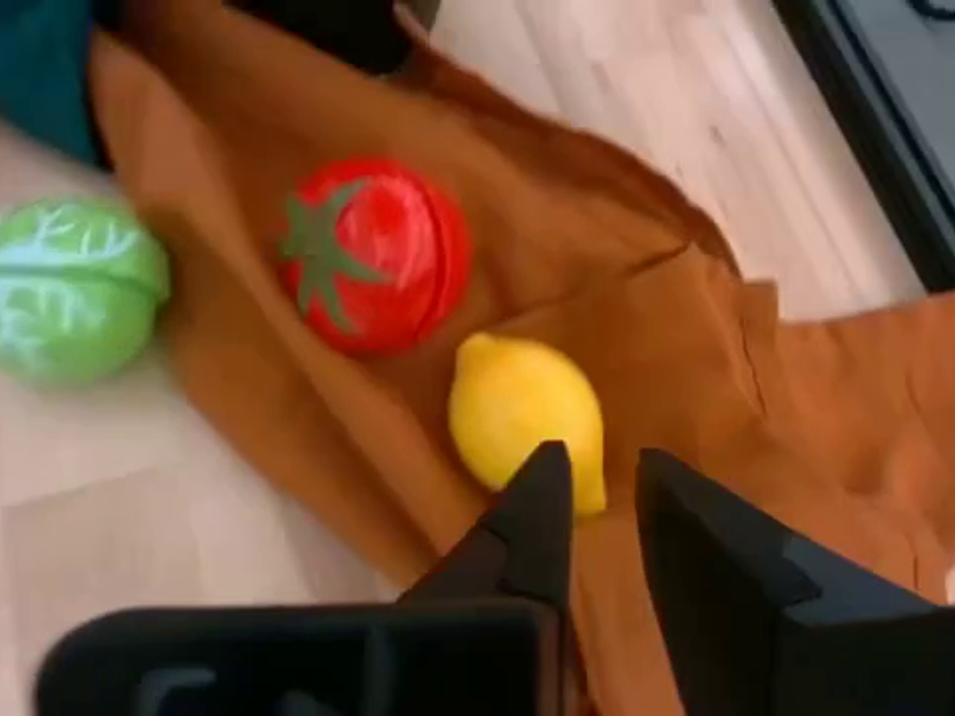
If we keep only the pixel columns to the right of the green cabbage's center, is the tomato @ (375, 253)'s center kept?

yes

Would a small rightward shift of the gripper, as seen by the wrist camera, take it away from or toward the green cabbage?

away from

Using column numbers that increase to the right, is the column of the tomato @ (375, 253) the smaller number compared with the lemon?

yes

